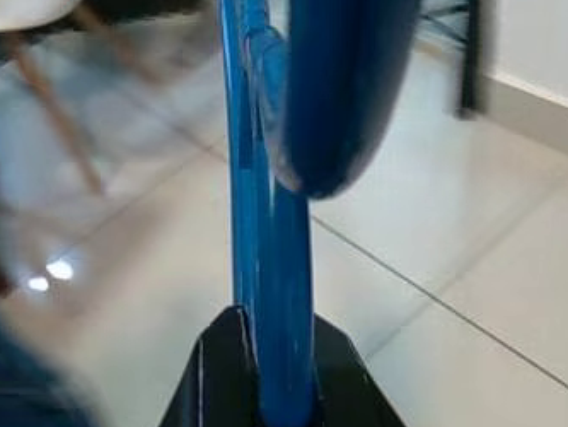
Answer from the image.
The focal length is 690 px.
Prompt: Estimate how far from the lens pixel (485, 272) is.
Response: It's roughly 97.8 cm from the lens.

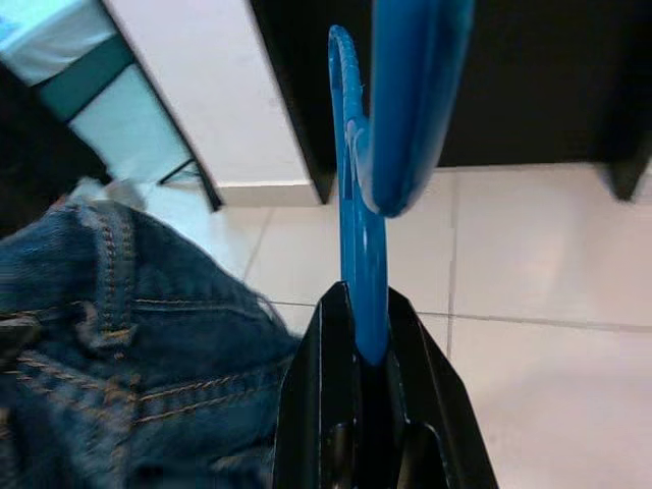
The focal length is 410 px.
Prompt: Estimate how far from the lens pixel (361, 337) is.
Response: It's roughly 7.5 cm from the lens.

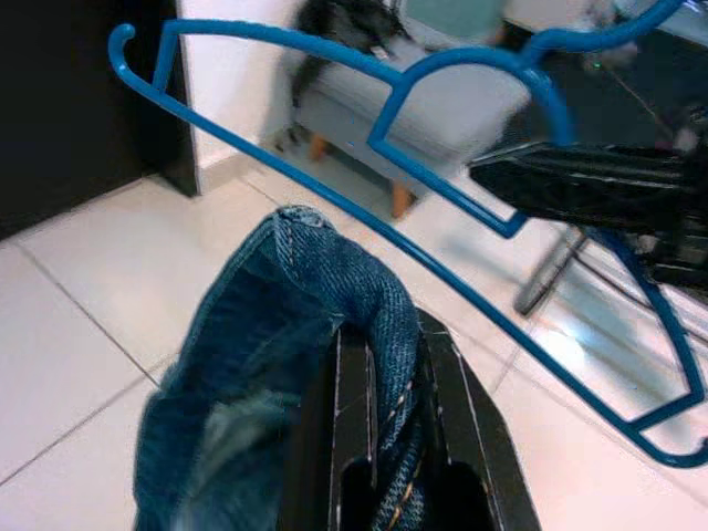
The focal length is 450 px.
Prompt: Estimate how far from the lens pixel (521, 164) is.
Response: It's roughly 17.2 cm from the lens.

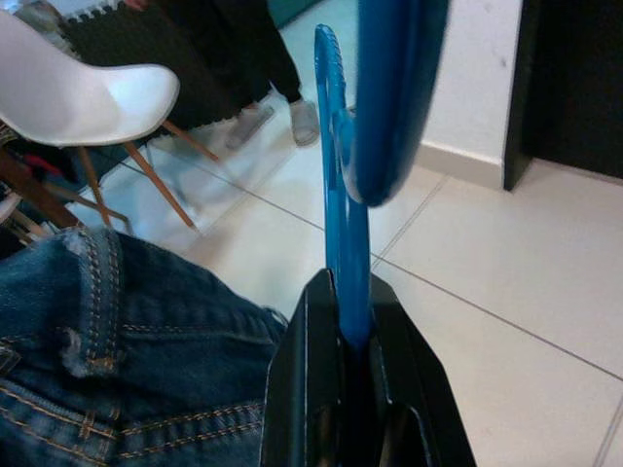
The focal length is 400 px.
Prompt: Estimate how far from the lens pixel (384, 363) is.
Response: It's roughly 6.7 cm from the lens.

